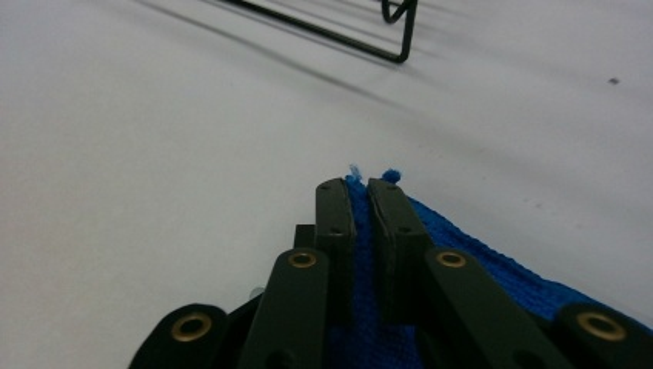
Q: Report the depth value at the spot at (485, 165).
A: roughly 14.1 centimeters
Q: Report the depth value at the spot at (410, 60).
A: roughly 17.3 centimeters
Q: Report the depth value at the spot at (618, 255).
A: roughly 11.9 centimeters
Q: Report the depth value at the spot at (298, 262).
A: roughly 7.0 centimeters
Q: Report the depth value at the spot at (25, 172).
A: roughly 16.2 centimeters
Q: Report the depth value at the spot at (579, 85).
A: roughly 15.6 centimeters
